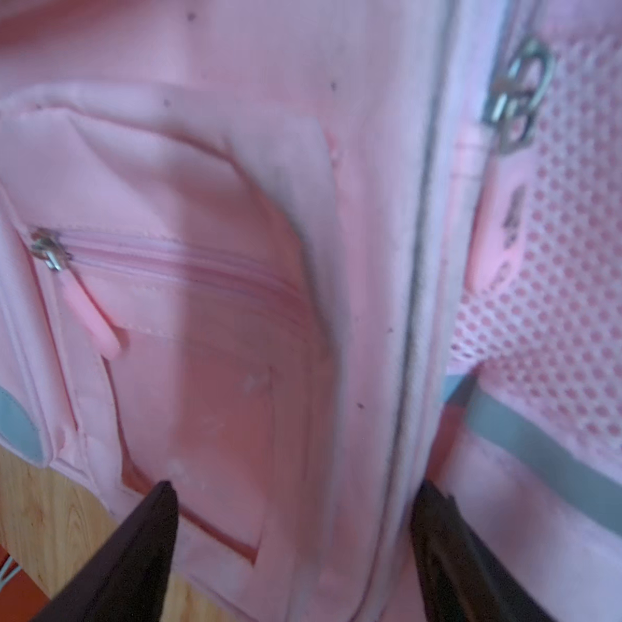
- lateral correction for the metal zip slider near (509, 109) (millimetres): right: 37
